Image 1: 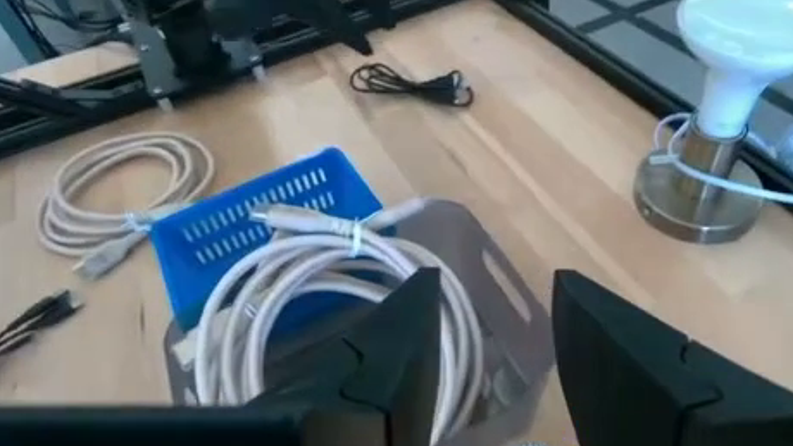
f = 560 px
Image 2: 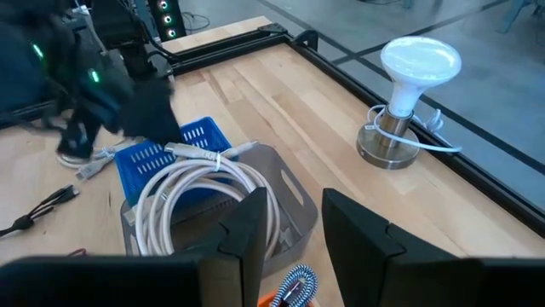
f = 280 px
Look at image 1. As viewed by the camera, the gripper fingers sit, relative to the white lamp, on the left.
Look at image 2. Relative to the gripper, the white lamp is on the right.
